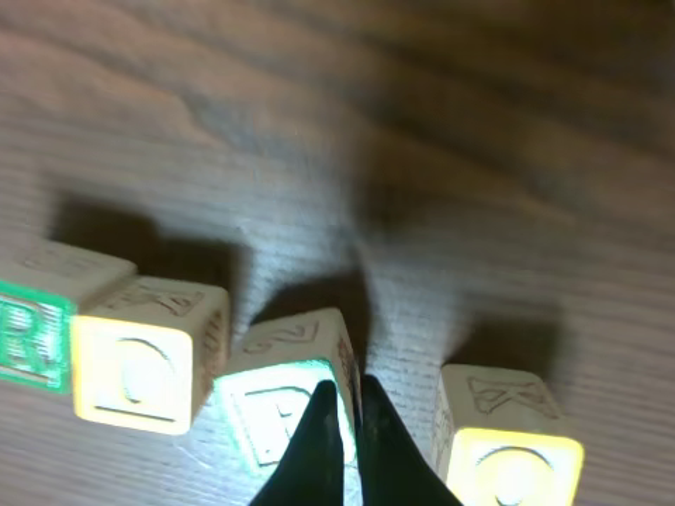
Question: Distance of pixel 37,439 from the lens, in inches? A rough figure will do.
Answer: 6 inches

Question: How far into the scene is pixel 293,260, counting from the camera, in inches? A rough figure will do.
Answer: 5 inches

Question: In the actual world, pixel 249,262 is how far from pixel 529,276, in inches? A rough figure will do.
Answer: 3 inches

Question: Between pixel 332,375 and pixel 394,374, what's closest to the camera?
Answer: pixel 332,375

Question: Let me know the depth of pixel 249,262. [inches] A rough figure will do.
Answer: 5 inches

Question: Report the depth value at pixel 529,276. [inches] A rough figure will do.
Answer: 5 inches

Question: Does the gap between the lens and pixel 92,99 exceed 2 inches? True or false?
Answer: true

